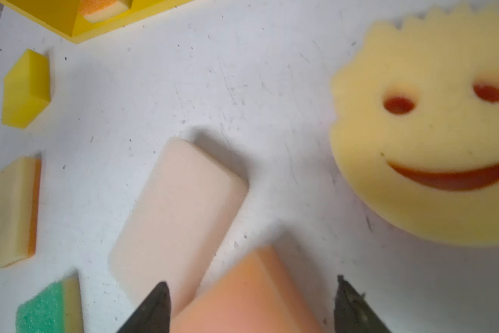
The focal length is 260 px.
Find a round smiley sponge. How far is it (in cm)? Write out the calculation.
Location: (475, 131)
Endpoints: (474, 10), (474, 245)
Size in pixels = 245 - 10 = 235 px
Actual size ≈ 9.4 cm
Distance from the camera = focal length * actual size / size in pixels = 260 * 9.4 / 235 = 10.4 cm
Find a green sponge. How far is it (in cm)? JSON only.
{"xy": [49, 330], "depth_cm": 22.7}
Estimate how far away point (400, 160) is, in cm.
11.6
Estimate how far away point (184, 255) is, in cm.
17.4
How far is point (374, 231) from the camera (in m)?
0.146
